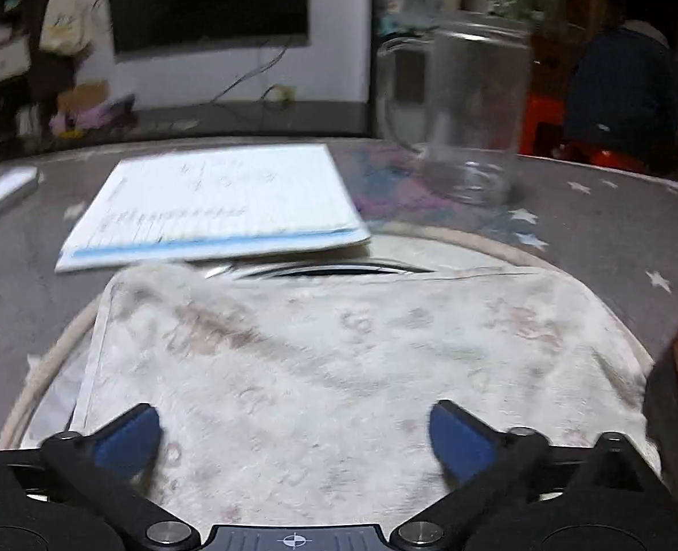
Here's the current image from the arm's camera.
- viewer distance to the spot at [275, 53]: 1969 mm
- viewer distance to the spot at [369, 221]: 280 mm
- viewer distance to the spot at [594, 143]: 1404 mm
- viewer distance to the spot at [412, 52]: 283 mm
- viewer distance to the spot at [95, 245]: 236 mm
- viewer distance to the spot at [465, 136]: 288 mm
